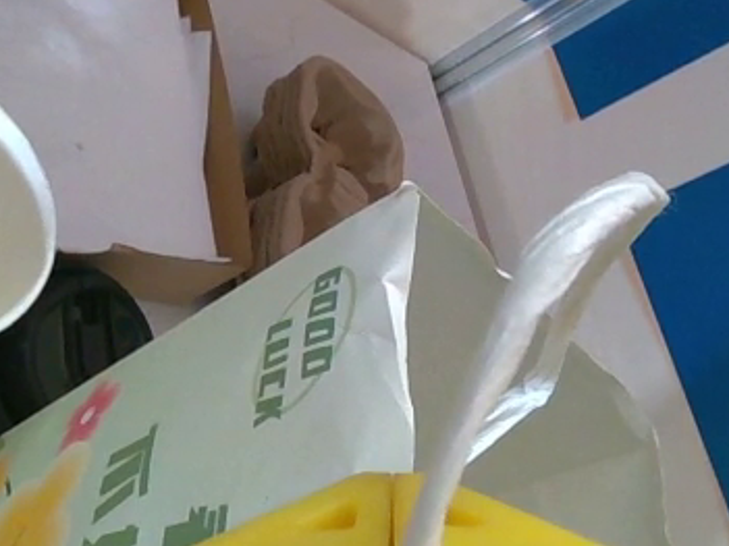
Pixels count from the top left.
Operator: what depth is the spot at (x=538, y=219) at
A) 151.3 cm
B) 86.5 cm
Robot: B)
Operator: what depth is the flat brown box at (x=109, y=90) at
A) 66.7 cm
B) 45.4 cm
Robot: B)
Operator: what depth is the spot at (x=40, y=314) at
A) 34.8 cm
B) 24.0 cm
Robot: A)
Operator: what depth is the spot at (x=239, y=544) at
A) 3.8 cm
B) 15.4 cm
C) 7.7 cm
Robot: C)
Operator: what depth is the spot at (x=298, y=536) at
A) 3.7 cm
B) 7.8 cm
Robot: B)
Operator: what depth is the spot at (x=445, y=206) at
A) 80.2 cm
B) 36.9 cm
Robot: A)
